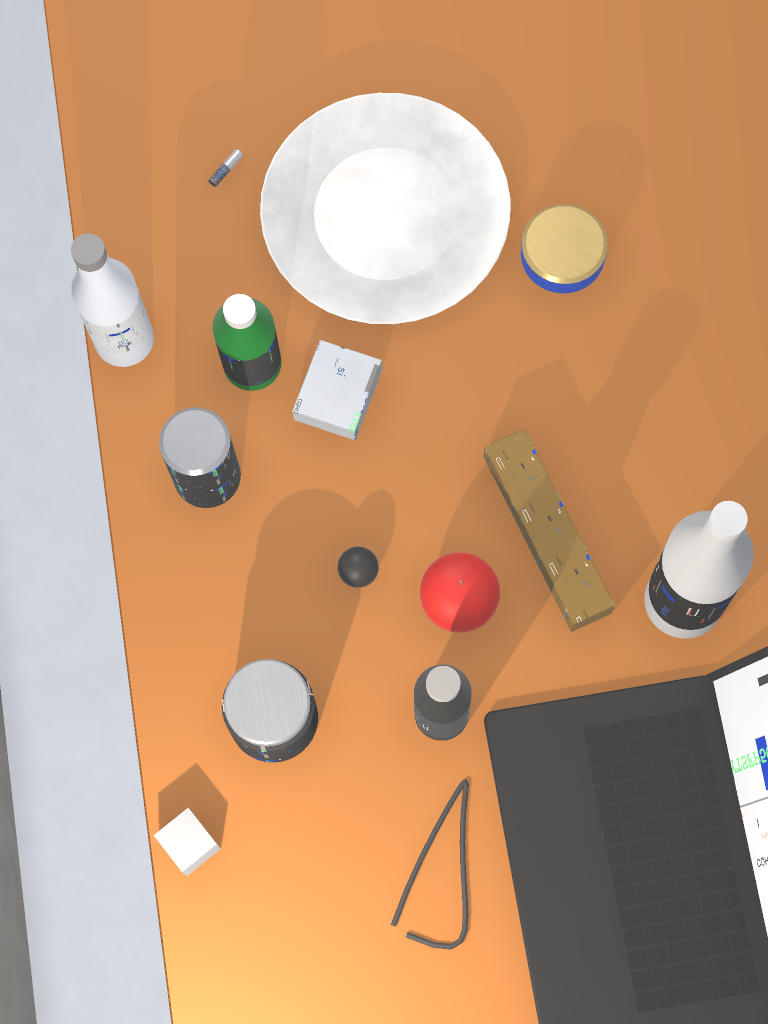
depth at the bottle at (247, 342):
1.92 m
camera range to the block at (187, 842):
1.87 m
farther from viewpoint the point at (481, 649) vs the point at (128, 743):
the point at (128, 743)
distance camera to the point at (561, 885):
1.89 m
depth reading for the plate at (385, 208):
2.07 m
